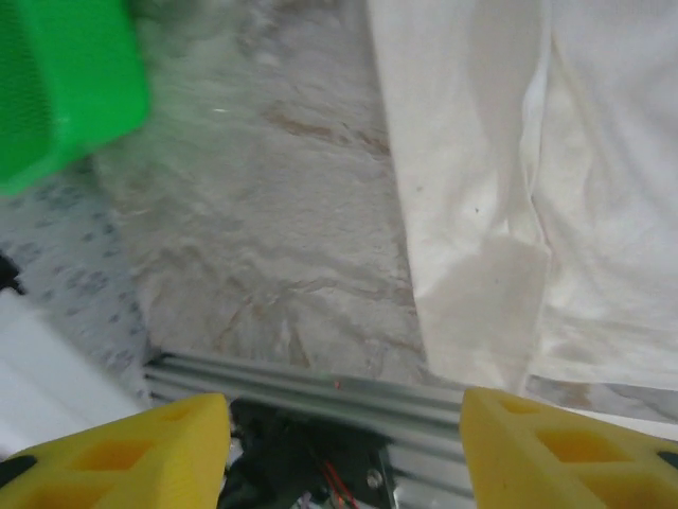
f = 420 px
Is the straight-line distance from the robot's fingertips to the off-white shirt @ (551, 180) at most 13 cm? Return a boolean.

false

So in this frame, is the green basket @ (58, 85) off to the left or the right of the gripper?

left

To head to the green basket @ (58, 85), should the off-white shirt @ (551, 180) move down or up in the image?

up

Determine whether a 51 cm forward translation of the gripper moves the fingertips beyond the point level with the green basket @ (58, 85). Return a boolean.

true

